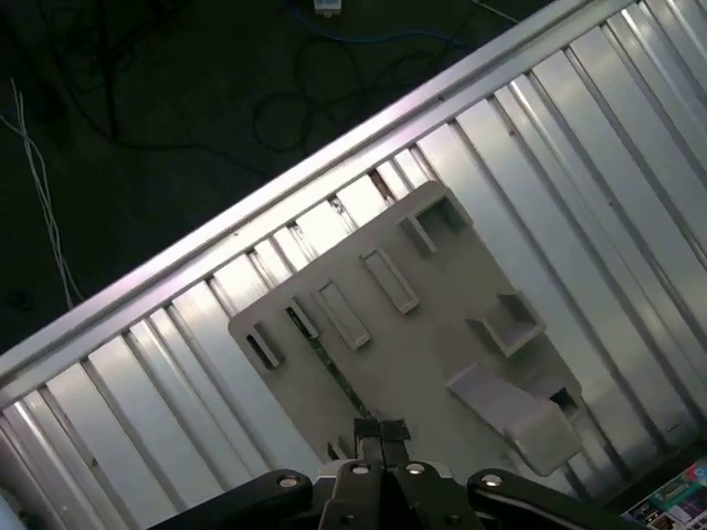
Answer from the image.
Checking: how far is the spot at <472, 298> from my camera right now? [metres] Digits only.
0.354
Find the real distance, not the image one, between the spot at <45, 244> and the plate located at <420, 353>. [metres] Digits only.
1.213
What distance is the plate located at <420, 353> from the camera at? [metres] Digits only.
0.351
